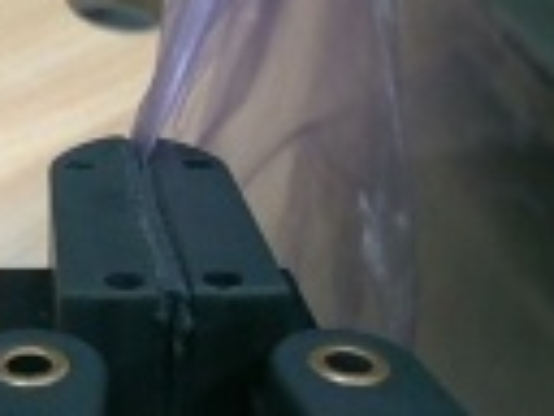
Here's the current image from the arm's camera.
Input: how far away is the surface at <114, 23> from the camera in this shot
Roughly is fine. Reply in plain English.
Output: Roughly 41 cm from the viewpoint.
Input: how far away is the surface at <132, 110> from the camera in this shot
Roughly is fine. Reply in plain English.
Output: Roughly 37 cm from the viewpoint.
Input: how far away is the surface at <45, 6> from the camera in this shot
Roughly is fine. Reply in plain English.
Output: Roughly 41 cm from the viewpoint.
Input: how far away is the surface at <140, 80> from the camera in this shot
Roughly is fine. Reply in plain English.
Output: Roughly 38 cm from the viewpoint.
